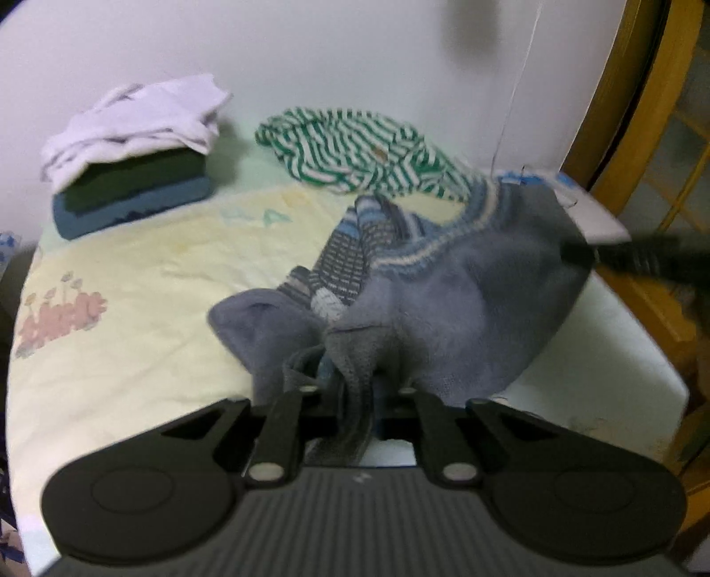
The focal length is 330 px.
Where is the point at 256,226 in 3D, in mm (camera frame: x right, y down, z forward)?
(-130, -81, 374)

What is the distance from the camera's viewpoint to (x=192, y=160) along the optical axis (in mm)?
328

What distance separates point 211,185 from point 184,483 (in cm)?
45.6

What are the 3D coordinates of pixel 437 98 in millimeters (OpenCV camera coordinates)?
(178, -486, 705)

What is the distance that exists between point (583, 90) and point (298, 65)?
114.3cm

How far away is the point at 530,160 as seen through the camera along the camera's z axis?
1.088 m

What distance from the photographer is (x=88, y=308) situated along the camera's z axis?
0.813ft

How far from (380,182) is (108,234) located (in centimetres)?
39.0

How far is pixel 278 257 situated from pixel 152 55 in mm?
432

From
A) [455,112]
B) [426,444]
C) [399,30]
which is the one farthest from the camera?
[455,112]

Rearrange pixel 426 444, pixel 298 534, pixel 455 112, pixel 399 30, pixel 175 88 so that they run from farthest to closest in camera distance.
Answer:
pixel 455 112
pixel 399 30
pixel 175 88
pixel 426 444
pixel 298 534

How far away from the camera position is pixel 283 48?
463mm

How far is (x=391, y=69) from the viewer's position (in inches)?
23.31

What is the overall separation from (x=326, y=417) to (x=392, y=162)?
1.557ft

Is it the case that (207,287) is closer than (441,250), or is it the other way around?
(441,250)

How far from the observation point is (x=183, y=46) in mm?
365

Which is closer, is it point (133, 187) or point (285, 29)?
point (133, 187)

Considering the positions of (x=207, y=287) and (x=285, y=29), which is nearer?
(x=207, y=287)

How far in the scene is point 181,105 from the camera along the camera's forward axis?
30.4cm

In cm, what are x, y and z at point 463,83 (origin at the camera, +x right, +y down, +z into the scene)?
(25.2, -54.5, 70.0)

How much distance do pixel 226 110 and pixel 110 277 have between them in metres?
0.391

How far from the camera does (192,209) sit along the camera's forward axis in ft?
1.234

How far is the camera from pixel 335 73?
0.551 metres
